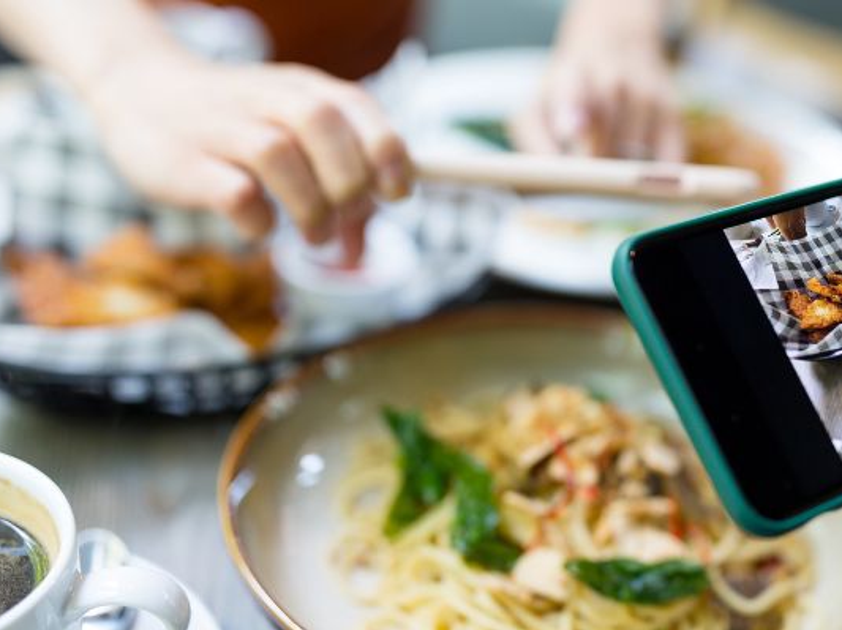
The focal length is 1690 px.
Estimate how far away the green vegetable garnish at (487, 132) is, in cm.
75.4
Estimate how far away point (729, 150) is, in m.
0.758
